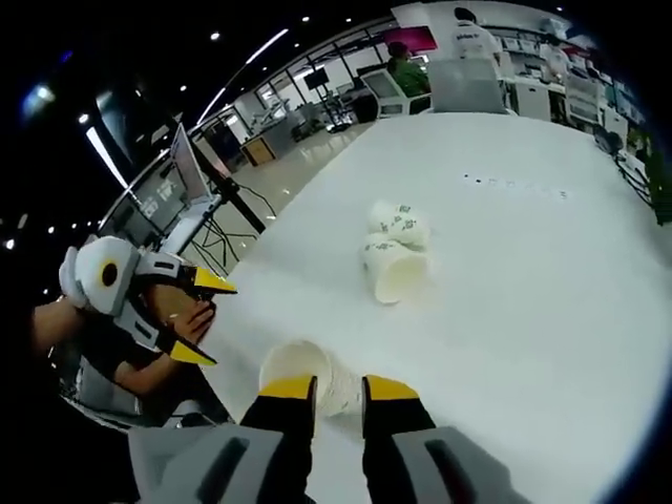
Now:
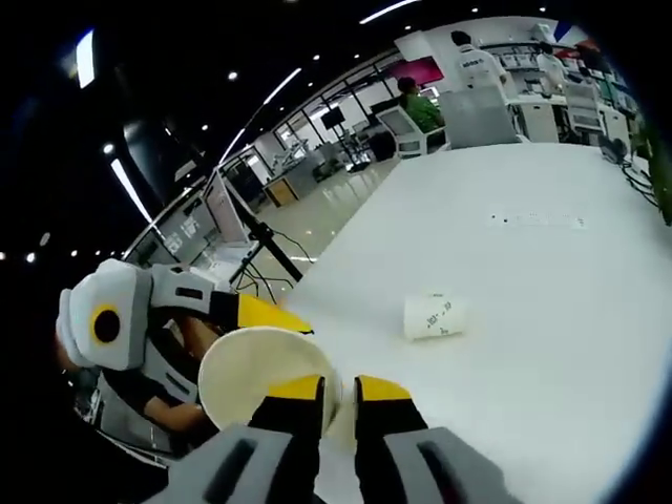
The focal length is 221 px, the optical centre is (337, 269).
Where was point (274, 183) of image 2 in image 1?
[252, 142]
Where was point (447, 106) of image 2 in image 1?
[435, 72]
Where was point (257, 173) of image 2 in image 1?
[235, 133]
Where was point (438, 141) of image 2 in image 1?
[422, 106]
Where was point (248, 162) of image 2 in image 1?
[227, 122]
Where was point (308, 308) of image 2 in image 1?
[268, 263]
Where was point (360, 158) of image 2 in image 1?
[342, 119]
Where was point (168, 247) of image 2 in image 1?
[144, 211]
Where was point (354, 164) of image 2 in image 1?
[335, 125]
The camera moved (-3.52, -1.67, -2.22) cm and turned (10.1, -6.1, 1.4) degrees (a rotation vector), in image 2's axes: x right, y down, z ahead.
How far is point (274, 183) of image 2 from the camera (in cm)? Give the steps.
In image 1: (252, 142)
Lens distortion: too large to triangulate
Depth by eye ~ 462.7 cm
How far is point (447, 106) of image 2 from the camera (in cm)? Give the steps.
In image 1: (435, 72)
Lens distortion: too large to triangulate
Depth by eye ~ 98.7 cm
